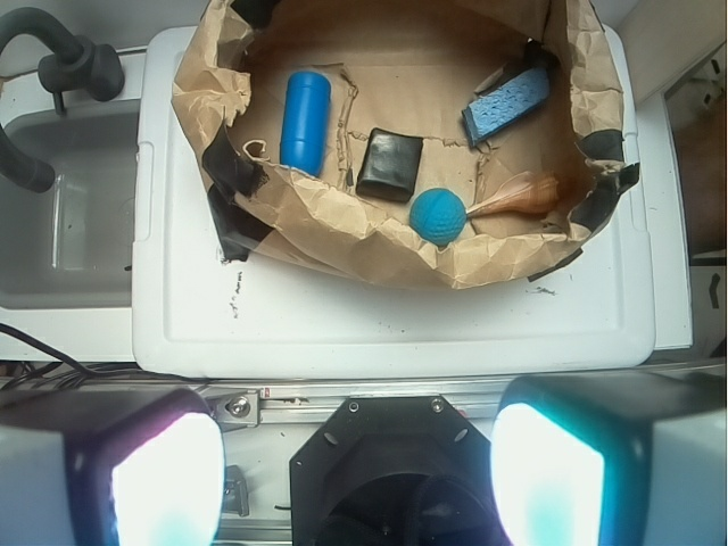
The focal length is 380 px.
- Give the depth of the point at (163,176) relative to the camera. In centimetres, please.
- around 29.3 centimetres
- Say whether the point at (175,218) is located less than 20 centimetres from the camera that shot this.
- nope
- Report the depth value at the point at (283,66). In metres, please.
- around 0.298 metres
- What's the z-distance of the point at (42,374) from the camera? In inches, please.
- around 12.0 inches
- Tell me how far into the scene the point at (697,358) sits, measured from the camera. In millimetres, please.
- around 290 millimetres
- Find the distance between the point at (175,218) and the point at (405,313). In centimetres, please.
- around 19.3 centimetres
